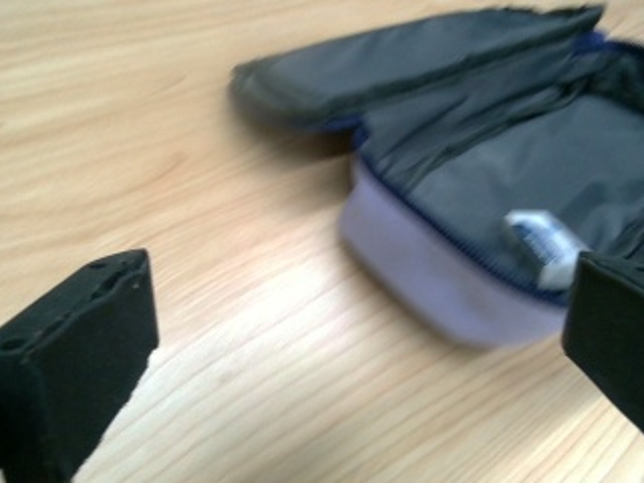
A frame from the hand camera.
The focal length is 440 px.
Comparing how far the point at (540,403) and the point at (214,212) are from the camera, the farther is the point at (214,212).
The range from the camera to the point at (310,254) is 0.195m.
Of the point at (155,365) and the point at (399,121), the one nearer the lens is the point at (155,365).
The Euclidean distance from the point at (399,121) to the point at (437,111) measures 0.026m.
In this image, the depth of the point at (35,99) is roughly 0.234m.
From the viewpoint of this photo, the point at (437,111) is 0.222m away.
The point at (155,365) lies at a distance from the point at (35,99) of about 0.173m.
